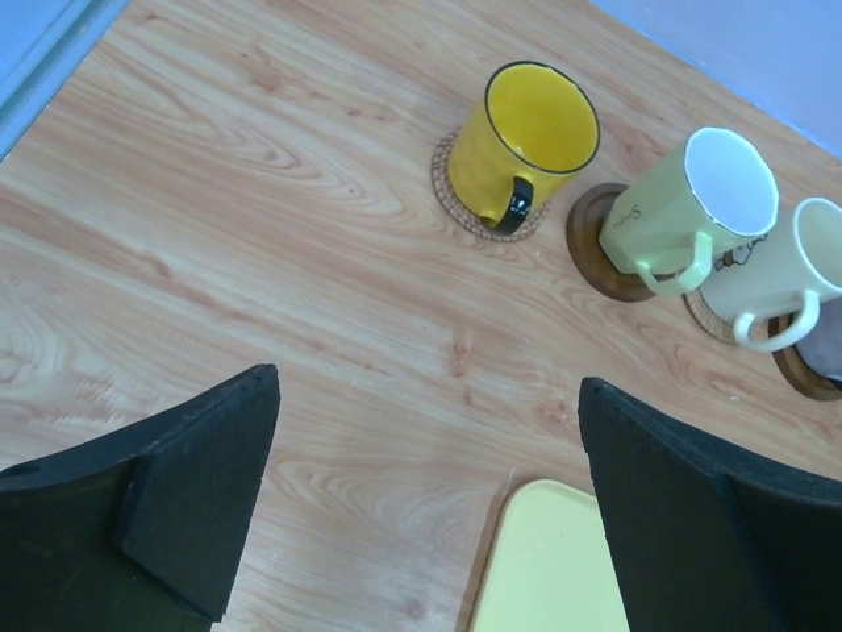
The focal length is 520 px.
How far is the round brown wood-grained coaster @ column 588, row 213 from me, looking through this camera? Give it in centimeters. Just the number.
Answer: 44.4
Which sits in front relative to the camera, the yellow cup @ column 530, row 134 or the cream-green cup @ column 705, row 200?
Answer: cream-green cup
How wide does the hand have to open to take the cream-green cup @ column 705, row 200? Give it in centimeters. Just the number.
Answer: 7.7
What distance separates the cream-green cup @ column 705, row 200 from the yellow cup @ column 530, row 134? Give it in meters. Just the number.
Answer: 0.140
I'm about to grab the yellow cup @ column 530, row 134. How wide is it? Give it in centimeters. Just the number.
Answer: 7.7
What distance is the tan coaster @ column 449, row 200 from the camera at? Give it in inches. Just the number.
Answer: 16.1
